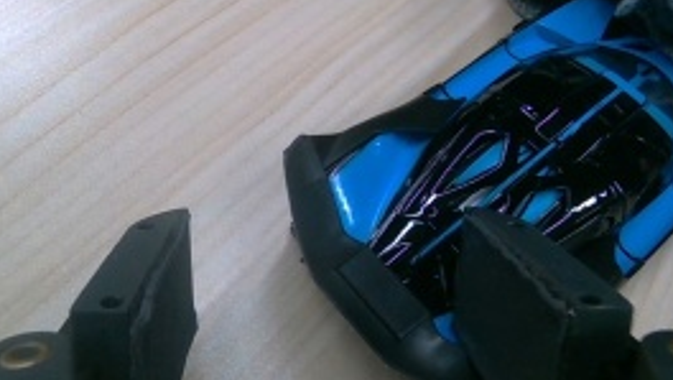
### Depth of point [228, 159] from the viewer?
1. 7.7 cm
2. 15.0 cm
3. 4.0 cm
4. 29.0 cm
2. 15.0 cm

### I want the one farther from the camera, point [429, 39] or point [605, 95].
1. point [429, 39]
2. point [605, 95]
1. point [429, 39]

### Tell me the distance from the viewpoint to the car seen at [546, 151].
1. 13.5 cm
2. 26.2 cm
1. 13.5 cm

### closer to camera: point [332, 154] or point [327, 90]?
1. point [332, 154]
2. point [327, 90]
1. point [332, 154]

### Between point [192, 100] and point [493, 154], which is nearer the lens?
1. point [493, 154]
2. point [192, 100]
1. point [493, 154]

